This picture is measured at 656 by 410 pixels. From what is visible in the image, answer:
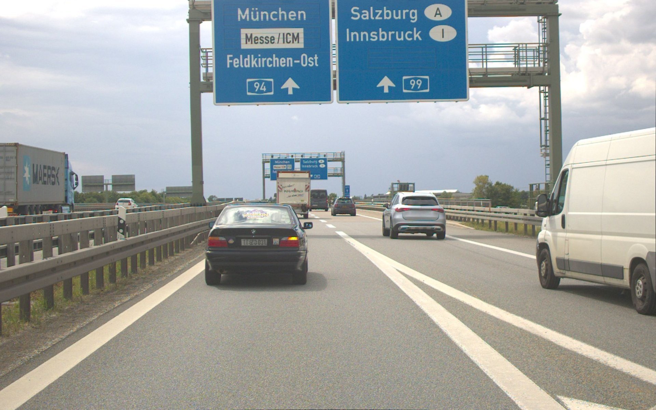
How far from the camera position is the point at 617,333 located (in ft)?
42.6

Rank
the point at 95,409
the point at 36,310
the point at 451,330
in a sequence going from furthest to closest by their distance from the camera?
the point at 36,310 > the point at 451,330 > the point at 95,409

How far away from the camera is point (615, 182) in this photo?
16323mm

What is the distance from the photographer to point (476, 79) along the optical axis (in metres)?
46.9

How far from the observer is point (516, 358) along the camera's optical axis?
427 inches

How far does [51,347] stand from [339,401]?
4157 mm

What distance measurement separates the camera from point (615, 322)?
14.2 m

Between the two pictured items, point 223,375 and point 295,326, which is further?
point 295,326

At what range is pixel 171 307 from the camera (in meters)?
15.6

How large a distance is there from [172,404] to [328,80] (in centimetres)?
3880

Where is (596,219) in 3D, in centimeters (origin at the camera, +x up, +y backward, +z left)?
(-26, -1703, -394)

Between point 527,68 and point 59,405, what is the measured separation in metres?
40.7

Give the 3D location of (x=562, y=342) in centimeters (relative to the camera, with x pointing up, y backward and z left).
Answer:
(-145, -1210, -245)

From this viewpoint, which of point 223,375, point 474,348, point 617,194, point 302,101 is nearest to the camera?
point 223,375

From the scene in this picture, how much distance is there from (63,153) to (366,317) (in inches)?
1992

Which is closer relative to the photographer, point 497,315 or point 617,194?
point 497,315

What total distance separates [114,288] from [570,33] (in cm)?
3278

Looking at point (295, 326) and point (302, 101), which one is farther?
point (302, 101)

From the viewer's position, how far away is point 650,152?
1525cm

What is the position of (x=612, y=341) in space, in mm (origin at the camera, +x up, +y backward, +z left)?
(-1458, -12215, -2988)

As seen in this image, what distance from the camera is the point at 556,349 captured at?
11.5 m

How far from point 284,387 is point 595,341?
4442mm

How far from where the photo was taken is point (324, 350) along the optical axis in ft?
37.5
